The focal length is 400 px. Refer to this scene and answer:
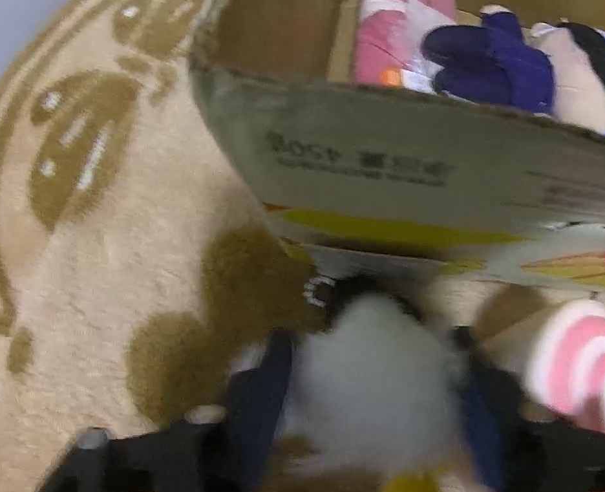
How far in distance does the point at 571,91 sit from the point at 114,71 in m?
0.227

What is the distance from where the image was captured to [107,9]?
0.221 m

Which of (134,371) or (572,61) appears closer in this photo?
(572,61)

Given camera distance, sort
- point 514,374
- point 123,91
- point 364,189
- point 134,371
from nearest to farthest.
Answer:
point 364,189, point 514,374, point 134,371, point 123,91

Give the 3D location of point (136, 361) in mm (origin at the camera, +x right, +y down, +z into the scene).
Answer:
(-65, 44, 140)

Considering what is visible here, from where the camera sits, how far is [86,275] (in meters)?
0.155

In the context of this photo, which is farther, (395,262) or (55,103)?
(55,103)

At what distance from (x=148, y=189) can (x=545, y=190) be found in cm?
15.4

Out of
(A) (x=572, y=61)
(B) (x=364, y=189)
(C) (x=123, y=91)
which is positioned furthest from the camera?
(C) (x=123, y=91)

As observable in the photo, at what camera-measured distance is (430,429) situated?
0.090 m

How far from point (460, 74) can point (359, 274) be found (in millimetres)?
76

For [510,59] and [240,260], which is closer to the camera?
[510,59]

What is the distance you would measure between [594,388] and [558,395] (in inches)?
0.48

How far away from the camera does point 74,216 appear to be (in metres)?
0.166

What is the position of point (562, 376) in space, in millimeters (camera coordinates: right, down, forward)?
(65, 35, 83)

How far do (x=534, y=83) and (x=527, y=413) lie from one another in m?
0.107

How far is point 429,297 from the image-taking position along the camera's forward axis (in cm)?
14.1

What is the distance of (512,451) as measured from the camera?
0.065 meters

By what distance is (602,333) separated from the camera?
8.7 cm

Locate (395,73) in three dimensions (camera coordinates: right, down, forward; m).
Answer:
(0.030, -0.059, 0.124)

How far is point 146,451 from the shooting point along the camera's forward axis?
7.3cm

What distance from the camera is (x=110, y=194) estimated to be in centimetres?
16.6

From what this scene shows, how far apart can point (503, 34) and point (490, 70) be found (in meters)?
0.021
